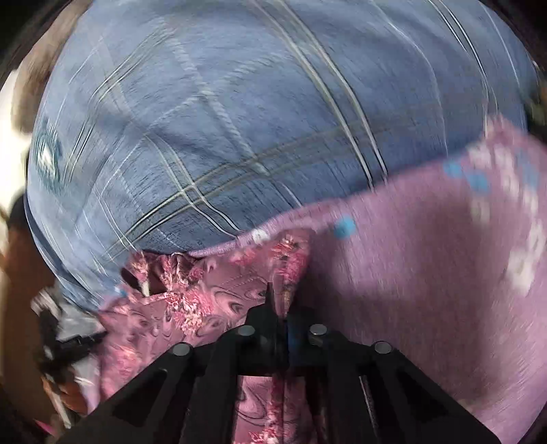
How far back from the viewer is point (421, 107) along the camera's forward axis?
0.111 m

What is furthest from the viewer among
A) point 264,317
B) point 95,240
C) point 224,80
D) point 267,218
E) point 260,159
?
point 95,240

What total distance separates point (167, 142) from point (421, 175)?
22.0cm

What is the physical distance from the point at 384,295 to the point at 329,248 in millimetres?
59

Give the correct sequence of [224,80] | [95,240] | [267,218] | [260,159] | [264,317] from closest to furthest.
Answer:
[264,317]
[224,80]
[260,159]
[267,218]
[95,240]

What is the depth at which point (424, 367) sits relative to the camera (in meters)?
0.081

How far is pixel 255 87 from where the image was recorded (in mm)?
122

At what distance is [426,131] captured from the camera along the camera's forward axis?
0.122 meters

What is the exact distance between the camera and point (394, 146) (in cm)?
13.7

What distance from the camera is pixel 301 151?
15.1cm

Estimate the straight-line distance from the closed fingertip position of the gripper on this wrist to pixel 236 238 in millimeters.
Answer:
107

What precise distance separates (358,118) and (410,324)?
14.3 cm

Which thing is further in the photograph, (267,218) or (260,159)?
(267,218)

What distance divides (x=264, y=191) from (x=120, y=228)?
0.725 ft

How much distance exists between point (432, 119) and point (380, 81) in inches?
2.10

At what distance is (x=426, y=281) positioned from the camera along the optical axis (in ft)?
0.348

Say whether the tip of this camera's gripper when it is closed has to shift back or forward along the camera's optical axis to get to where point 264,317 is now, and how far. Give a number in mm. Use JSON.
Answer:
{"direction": "back", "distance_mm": 37}

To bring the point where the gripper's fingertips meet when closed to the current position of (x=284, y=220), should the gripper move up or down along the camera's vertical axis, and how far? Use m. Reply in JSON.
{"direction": "up", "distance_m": 0.047}

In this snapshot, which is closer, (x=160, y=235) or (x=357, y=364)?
(x=357, y=364)

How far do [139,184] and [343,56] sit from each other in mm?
225

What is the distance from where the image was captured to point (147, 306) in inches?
9.61

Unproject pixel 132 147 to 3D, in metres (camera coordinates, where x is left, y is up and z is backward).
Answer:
(0.145, 0.085, -0.163)

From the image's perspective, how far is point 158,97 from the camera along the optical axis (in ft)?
0.426

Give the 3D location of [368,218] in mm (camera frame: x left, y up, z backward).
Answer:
(-72, 11, -155)

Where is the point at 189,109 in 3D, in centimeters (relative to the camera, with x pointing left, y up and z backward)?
(6.9, 9.7, -13.6)

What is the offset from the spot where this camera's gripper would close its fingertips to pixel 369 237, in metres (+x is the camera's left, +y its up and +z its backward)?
(-0.068, 0.032, -0.018)

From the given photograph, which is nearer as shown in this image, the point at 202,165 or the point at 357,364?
the point at 357,364
